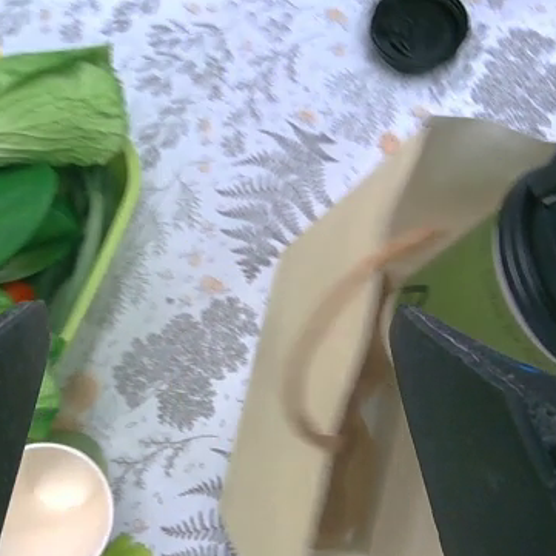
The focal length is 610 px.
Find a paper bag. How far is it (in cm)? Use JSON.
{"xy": [341, 533], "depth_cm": 45.8}
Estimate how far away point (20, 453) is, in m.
0.13
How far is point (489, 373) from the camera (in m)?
0.10
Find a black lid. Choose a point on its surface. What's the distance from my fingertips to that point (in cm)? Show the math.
Where the fingertips would meet: at (219, 319), depth ≈ 14.9 cm
Black lid: at (419, 23), depth ≈ 57.8 cm
Ahead = object depth − fingertip depth = 57.8 − 14.9 = 42.9 cm
Right of the fingertips ≈ 18.9 cm
Down from the fingertips ≈ -23.2 cm
Total distance = √(ahead² + right² + down²) = √(42.9² + 18.9² + (-23.2)²) = 52.3 cm
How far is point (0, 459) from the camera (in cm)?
12.0
